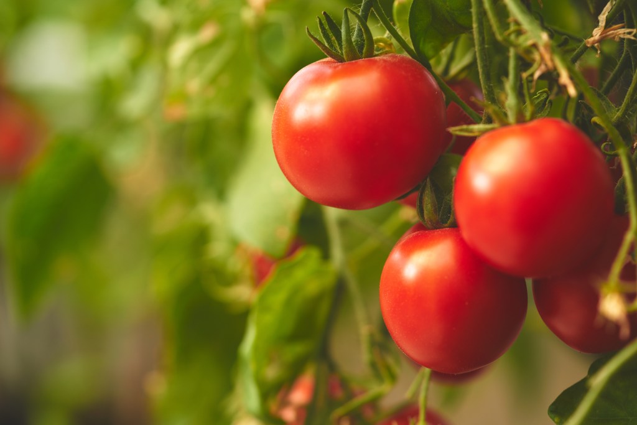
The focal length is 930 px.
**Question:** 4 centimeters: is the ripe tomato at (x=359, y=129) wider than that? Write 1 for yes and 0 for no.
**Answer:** 1

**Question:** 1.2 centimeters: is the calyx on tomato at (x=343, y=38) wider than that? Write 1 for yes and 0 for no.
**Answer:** 1

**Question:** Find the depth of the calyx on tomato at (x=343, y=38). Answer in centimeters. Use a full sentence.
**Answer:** Along the camera's viewing axis, the calyx on tomato at (x=343, y=38) is 33.0 centimeters out.

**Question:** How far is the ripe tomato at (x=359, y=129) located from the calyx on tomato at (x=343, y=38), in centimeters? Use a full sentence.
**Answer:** Taking depth into account, the ripe tomato at (x=359, y=129) and the calyx on tomato at (x=343, y=38) are 3.6 centimeters apart.

